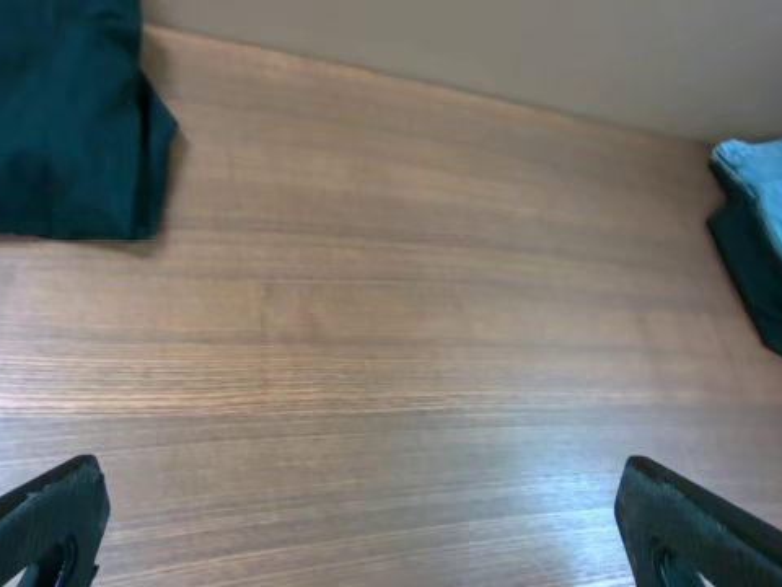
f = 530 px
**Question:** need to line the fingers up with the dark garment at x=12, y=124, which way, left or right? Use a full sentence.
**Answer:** In the photo, the dark garment at x=12, y=124 is found to the left of the gripper.

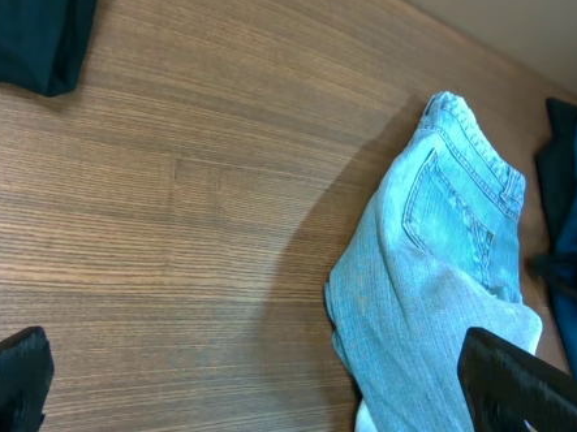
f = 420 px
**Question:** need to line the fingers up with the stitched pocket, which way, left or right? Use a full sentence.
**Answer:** In the photo, the stitched pocket is found to the right of the gripper.

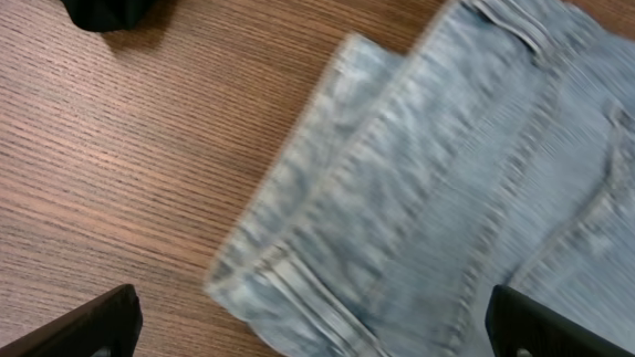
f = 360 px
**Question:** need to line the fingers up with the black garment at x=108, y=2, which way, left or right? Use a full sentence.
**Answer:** In the photo, the black garment is found to the left of the gripper.

